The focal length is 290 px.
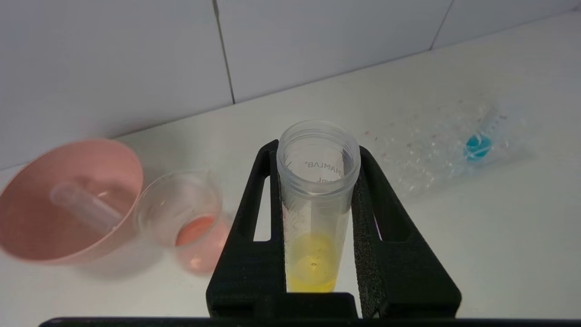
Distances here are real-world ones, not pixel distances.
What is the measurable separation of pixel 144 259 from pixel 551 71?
2.458 feet

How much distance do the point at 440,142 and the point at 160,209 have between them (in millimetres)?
402

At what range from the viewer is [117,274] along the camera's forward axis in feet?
1.13

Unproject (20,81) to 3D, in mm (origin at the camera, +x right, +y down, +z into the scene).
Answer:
(-309, -92, 335)

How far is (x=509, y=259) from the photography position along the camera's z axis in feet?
1.15

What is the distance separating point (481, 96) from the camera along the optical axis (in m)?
0.50

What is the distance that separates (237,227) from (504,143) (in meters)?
0.51

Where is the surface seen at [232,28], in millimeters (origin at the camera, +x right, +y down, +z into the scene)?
(-74, -178, 390)

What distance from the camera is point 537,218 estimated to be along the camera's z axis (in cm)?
38.1

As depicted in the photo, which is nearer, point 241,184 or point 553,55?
point 241,184

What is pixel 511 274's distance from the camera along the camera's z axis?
342 mm

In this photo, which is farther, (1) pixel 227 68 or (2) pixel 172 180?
(1) pixel 227 68

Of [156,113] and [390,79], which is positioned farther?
[390,79]

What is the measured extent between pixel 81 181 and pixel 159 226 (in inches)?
5.24

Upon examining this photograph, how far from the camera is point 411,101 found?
1.630 feet

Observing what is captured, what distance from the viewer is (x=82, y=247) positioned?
1.128ft

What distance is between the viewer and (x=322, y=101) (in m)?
0.49

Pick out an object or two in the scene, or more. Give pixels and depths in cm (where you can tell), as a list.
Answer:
- yellow tube [315,213]: 11.3 cm
- beaker [181,213]
